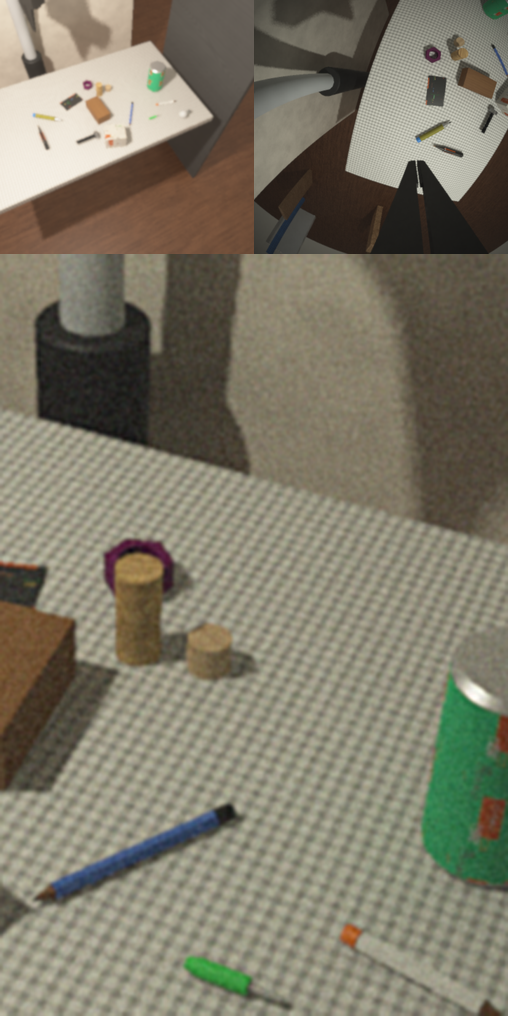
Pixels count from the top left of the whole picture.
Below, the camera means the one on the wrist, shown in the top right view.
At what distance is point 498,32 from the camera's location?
0.816 ft

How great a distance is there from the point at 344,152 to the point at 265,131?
3.601ft

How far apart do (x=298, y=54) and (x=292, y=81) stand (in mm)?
188

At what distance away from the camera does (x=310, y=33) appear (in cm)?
31.6

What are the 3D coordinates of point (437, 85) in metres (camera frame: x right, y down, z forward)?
(0.154, -0.119, 0.353)

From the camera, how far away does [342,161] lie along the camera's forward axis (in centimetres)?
140.7

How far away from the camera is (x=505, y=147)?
1056mm

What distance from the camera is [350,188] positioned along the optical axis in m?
1.538

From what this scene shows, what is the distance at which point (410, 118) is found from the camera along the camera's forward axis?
0.400 meters

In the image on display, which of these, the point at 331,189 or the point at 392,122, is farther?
the point at 331,189

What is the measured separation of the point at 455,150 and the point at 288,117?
0.562 metres

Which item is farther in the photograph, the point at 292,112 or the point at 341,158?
the point at 341,158

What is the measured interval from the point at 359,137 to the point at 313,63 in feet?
0.998

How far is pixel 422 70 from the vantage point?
34.7 centimetres

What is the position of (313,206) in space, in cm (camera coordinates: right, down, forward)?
(-116.8, 128.8, 187.1)
